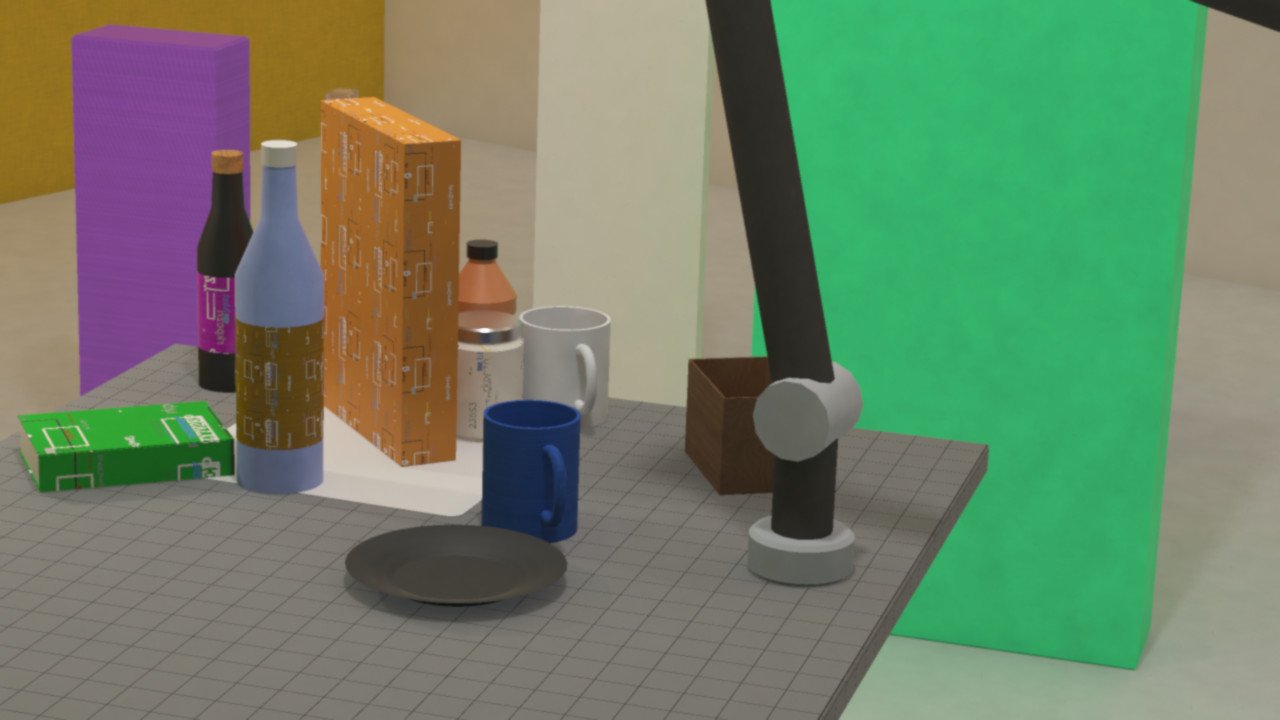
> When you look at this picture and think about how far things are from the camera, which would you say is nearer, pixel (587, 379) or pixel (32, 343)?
Pixel (587, 379) is nearer.
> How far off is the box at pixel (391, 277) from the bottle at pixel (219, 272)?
About 0.27 m, straight-line.
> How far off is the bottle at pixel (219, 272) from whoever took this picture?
Close to 2.59 m.
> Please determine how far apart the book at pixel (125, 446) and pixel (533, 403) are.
The distance is about 0.36 m.
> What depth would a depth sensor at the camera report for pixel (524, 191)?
Somewhere near 6.23 m.
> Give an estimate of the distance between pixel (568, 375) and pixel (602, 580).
They're about 0.40 m apart.
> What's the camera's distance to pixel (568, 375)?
It's roughly 2.53 m from the lens.
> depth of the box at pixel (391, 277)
Looks like 2.40 m.
